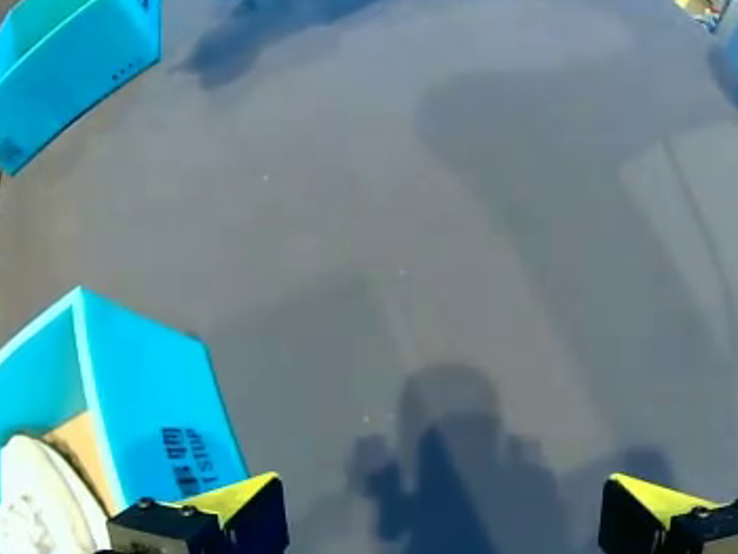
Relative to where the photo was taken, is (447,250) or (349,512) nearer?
(349,512)

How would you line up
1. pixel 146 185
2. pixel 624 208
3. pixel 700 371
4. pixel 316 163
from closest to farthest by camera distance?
pixel 700 371 → pixel 624 208 → pixel 316 163 → pixel 146 185

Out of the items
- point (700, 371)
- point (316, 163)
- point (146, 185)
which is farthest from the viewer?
point (146, 185)

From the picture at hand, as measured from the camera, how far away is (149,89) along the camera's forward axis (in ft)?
1.599

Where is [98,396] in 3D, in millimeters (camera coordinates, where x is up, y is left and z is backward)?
(-56, 142, -194)

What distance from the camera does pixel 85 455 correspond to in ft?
1.080

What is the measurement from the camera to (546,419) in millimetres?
276

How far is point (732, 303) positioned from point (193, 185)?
49.3 centimetres

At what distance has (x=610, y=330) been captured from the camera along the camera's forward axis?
0.287 meters

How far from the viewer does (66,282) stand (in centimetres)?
40.9

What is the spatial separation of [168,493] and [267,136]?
1.051 ft

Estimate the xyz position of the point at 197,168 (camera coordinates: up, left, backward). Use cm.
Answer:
(10.9, 17.3, -41.4)

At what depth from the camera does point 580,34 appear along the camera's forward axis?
39.3cm

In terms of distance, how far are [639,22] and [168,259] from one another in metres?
0.564

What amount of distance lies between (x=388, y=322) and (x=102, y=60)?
1.665 feet

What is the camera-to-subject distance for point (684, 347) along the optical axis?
27.0 centimetres

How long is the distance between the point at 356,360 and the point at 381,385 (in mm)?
26

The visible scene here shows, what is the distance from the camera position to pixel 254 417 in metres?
0.317

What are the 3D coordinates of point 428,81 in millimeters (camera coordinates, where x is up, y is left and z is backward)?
(188, -50, -397)

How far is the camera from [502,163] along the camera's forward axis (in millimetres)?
351

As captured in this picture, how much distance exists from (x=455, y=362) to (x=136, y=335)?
216mm

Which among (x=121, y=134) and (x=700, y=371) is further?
(x=121, y=134)

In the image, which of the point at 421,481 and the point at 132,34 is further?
the point at 132,34
